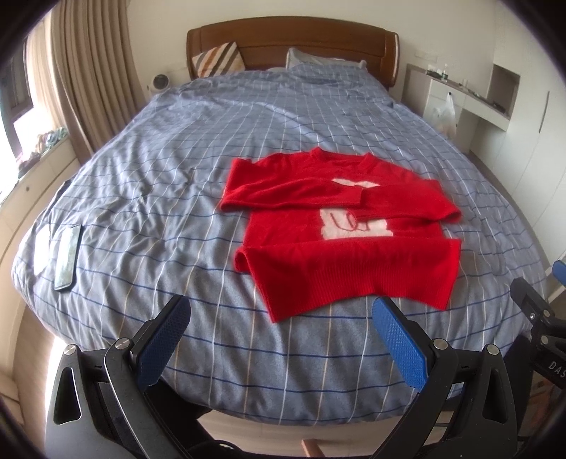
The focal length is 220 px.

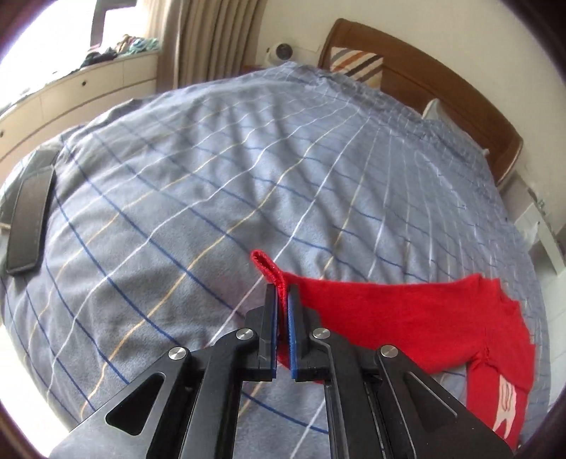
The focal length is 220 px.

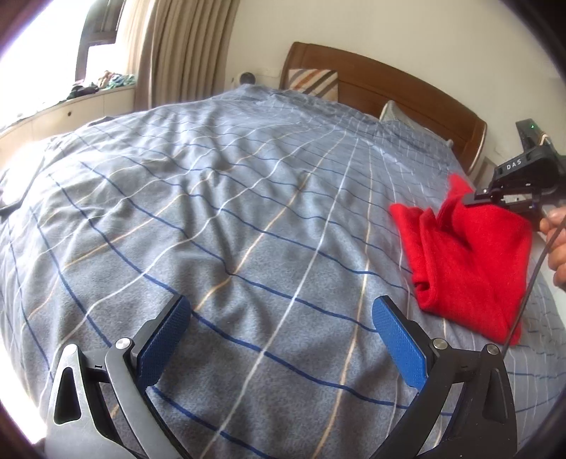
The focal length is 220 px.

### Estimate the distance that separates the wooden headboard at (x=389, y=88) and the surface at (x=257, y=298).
The distance of the wooden headboard at (x=389, y=88) from the surface at (x=257, y=298) is about 1823 mm.

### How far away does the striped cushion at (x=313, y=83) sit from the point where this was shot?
The distance between the camera and the striped cushion at (x=313, y=83) comes out to 1356 mm.

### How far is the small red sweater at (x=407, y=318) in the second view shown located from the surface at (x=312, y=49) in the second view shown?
The actual distance between the small red sweater at (x=407, y=318) in the second view shown and the surface at (x=312, y=49) in the second view shown is close to 1960 mm.

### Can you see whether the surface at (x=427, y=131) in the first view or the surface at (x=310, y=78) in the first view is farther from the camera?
Of the surface at (x=427, y=131) in the first view and the surface at (x=310, y=78) in the first view, the one sitting further away is the surface at (x=310, y=78) in the first view.

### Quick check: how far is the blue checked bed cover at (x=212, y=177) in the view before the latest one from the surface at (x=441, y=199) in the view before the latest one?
Measured point to point, the blue checked bed cover at (x=212, y=177) in the view before the latest one and the surface at (x=441, y=199) in the view before the latest one are 511 mm apart.

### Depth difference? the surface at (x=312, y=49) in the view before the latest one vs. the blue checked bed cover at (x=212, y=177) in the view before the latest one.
The camera's distance to the surface at (x=312, y=49) in the view before the latest one is greater than its distance to the blue checked bed cover at (x=212, y=177) in the view before the latest one by 1051 mm.

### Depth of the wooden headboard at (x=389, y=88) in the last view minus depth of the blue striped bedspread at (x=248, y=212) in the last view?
Compared with the blue striped bedspread at (x=248, y=212) in the last view, the wooden headboard at (x=389, y=88) in the last view is farther from the lens by 1040 mm.

